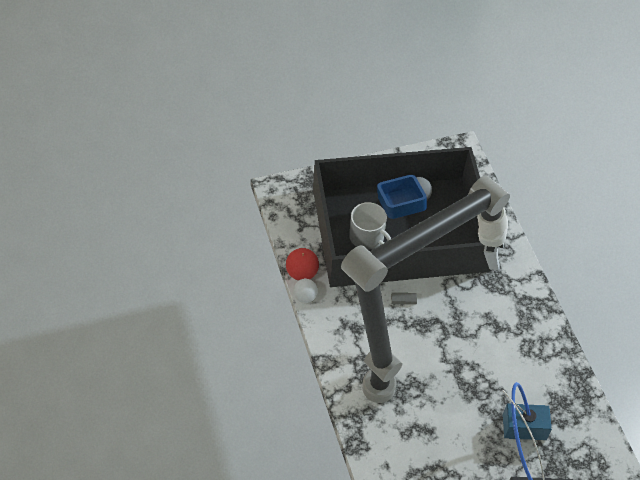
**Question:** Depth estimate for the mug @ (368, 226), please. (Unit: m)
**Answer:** 2.80 m.

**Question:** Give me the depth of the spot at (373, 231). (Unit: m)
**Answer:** 2.70 m.

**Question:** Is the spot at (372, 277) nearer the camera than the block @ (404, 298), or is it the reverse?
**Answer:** The spot at (372, 277).

